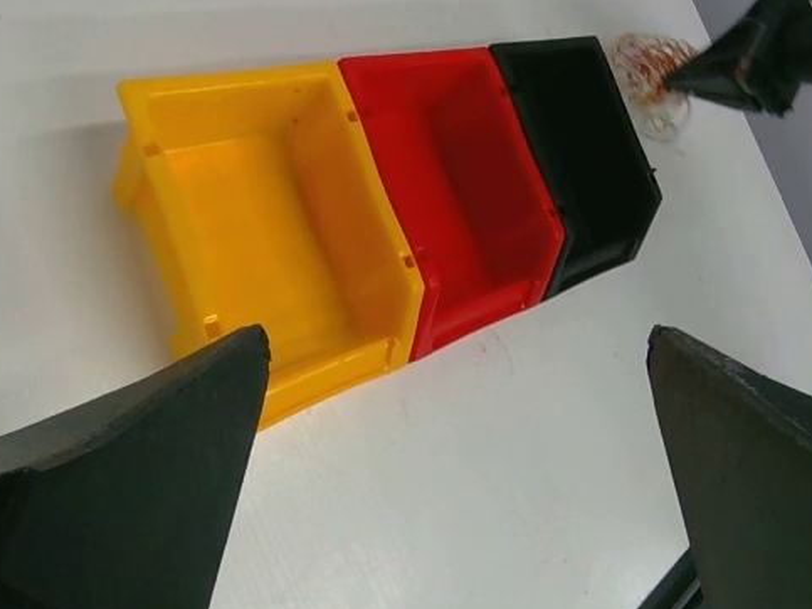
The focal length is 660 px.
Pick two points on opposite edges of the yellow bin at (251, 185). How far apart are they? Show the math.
Real size ≈ 18.0 cm
Opposite edges: (204, 76), (329, 396)
Size in pixels = √((329 - 204)² + (396 - 76)²) = 344 px
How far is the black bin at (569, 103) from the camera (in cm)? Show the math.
Real size ≈ 17.9 cm
Opposite edges: (557, 41), (609, 267)
Size in pixels = √((609 - 557)² + (267 - 41)²) = 232 px
Distance from the camera = focal length · real size / size in pixels = 660 · 17.9 / 232 = 50.9 cm
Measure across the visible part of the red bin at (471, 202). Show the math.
Real size ≈ 18.1 cm
Opposite edges: (428, 52), (495, 322)
Size in pixels = √((495 - 428)² + (322 - 52)²) = 278 px
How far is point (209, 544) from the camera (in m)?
0.114
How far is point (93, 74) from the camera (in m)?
0.369
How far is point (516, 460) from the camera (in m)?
0.471
